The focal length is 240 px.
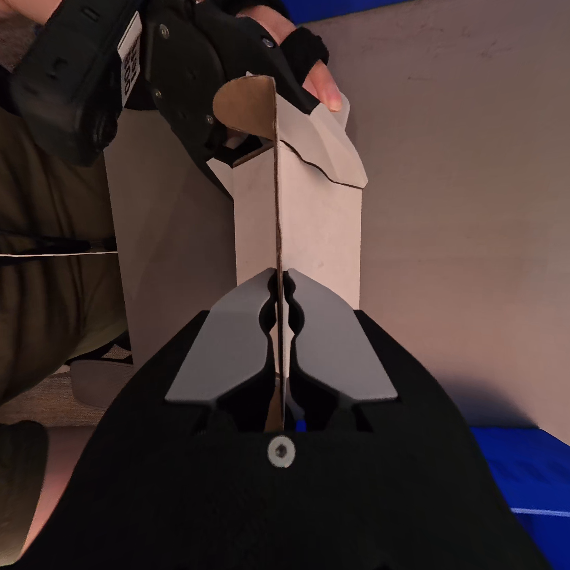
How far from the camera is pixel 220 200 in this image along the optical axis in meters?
0.26

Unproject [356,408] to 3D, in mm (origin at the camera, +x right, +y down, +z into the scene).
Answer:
(19, 32, 63)

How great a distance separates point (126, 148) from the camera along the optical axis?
0.27m

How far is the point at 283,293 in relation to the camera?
0.418ft

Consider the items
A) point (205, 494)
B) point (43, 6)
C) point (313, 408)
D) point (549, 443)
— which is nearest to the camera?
point (205, 494)

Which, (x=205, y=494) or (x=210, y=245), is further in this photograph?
(x=210, y=245)

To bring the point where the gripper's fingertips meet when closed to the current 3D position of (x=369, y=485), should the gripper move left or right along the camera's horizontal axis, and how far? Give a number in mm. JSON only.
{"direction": "right", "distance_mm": 17}

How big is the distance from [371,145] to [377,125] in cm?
2.0

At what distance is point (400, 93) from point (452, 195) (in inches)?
4.44

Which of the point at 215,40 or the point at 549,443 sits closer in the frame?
the point at 215,40

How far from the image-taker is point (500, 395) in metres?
0.26

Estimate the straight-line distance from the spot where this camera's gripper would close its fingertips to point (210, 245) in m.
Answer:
0.15

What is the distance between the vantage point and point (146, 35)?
135 millimetres

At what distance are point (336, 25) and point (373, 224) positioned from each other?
19.5 centimetres

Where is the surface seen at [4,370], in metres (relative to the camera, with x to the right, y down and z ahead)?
(-0.271, 0.083, 0.231)

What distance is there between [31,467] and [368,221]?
0.39 meters

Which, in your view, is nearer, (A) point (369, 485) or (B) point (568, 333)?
(A) point (369, 485)

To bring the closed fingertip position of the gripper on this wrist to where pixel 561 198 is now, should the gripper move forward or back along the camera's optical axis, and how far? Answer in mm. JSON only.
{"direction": "forward", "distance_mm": 86}

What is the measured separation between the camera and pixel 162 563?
37mm

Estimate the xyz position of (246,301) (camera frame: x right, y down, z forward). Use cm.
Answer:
(-1.6, 0.7, 10.2)

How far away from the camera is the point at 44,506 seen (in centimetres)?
20.6

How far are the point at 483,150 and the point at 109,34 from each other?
301 millimetres

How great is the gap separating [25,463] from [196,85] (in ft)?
1.09

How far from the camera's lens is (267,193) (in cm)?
16.0

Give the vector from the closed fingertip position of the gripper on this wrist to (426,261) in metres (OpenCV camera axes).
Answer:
(0.150, -0.018, 0.105)

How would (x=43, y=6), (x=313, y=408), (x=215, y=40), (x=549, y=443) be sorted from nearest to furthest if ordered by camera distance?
(x=313, y=408) → (x=215, y=40) → (x=43, y=6) → (x=549, y=443)

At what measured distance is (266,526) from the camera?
1.60 inches
